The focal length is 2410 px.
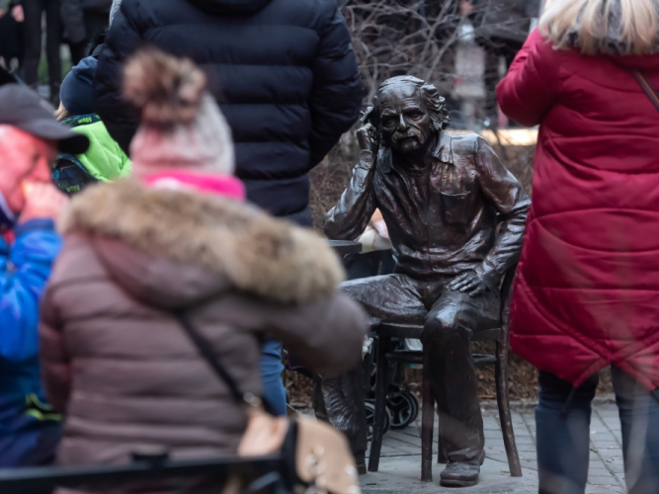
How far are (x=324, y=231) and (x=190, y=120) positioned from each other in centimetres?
567

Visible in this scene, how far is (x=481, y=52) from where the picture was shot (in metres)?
17.0

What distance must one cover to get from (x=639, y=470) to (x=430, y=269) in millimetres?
3202

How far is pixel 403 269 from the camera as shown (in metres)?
10.6

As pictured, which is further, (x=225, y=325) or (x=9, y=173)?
(x=9, y=173)

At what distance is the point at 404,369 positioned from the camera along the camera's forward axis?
13034mm

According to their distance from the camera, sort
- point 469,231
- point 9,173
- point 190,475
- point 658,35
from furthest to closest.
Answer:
point 469,231
point 658,35
point 9,173
point 190,475

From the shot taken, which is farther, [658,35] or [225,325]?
[658,35]

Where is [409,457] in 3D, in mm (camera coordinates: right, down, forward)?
(372, 981, 11227)

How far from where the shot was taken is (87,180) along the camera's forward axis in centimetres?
941

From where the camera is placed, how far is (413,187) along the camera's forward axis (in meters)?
10.4

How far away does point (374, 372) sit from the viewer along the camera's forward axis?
12.3m

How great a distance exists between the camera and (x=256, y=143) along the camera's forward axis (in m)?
7.62

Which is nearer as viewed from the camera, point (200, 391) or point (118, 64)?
point (200, 391)

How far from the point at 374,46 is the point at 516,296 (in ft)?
28.6

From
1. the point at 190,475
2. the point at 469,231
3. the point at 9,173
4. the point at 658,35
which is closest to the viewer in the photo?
the point at 190,475

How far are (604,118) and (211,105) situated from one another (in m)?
2.33

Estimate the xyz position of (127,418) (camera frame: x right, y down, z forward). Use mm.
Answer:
(-388, 330, 4640)

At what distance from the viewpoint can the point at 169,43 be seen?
7.53m

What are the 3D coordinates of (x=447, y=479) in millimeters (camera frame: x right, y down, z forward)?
(483, 956, 9918)

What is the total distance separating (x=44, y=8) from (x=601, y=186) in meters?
11.8

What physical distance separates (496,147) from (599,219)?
27.8ft

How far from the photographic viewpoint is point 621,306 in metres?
7.14
